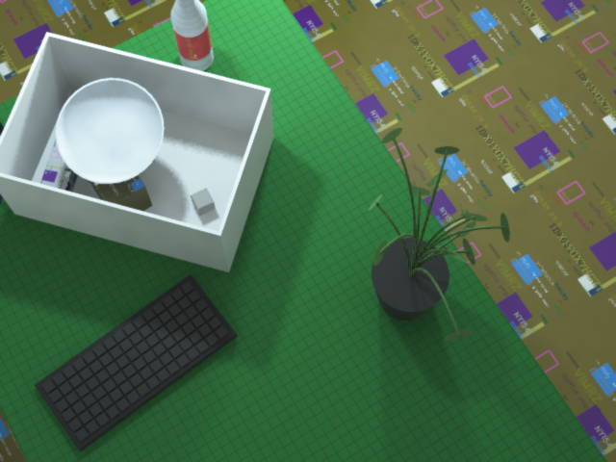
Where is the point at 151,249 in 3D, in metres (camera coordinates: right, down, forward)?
(-0.260, 0.031, 1.654)

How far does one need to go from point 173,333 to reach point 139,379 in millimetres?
91

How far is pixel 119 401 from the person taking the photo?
1.553 metres

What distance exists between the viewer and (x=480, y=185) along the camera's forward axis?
95.24 inches

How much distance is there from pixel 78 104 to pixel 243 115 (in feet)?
0.890

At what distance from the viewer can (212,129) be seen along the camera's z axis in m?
1.742

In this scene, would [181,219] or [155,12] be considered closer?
[181,219]

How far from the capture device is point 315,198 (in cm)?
169.8

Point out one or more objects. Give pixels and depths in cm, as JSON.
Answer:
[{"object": "block", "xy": [202, 201], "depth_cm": 166.0}, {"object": "bowl", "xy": [110, 130], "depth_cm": 163.3}]

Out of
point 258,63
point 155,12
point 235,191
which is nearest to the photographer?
point 235,191

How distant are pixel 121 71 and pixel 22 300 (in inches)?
16.23

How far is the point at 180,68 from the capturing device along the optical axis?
5.231 ft

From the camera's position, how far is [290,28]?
1.820m

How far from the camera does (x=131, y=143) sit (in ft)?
5.339

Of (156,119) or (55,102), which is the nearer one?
(156,119)

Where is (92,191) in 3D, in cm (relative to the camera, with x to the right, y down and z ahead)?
(-36.7, -6.8, 169.9)

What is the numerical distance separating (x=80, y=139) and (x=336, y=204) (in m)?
0.438

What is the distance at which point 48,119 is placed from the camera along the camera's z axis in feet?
5.607
